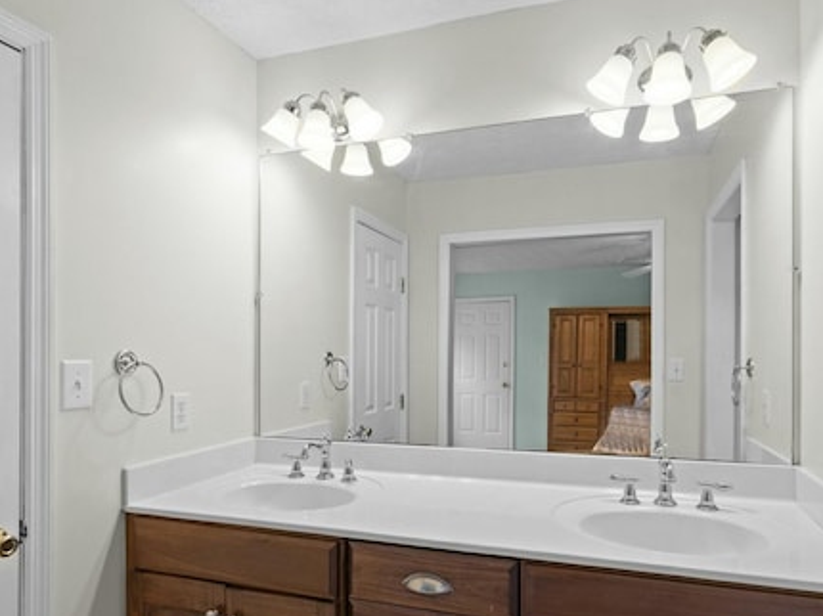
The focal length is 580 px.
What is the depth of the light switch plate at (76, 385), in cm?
145.1
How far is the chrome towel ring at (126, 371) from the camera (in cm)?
159.0
